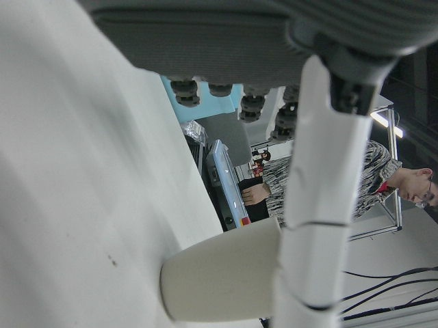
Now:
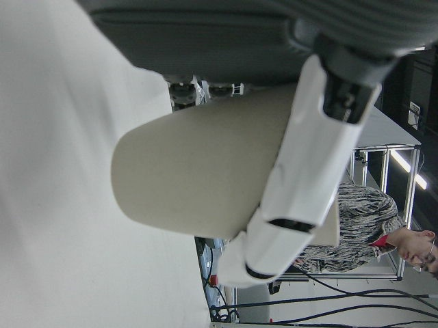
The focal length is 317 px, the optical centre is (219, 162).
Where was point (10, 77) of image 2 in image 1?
[135, 254]
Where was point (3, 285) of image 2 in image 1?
out of view
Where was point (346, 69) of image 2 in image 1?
on the gripper
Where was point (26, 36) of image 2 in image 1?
[130, 210]
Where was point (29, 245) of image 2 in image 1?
out of view
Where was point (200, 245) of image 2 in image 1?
hidden
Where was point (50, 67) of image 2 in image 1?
[145, 220]
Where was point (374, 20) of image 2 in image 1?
on the gripper
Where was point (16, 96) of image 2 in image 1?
[141, 266]
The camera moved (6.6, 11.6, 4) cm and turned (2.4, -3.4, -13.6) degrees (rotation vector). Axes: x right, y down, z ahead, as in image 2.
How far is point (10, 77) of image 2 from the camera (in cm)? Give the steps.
In image 1: (135, 254)
Lens distortion: small
Corrected for the turn = (135, 254) rotated by (-2.4, 3.4, 13.6) degrees = (133, 247)
Disparity in y = 247 - 77 = 170 px
Pixels from centre = 247 - 162 = 85 px
Depth = (focal length * move down - pixels from centre * move ahead) / disparity = (317 * 11.6 - 85 * 4) / 170 = (3677.2 - 340) / 170 = 3337.2 / 170 = 19.6 cm
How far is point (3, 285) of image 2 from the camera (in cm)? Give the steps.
In image 1: out of view, so can't triangulate
Depth ~ 18.4 cm
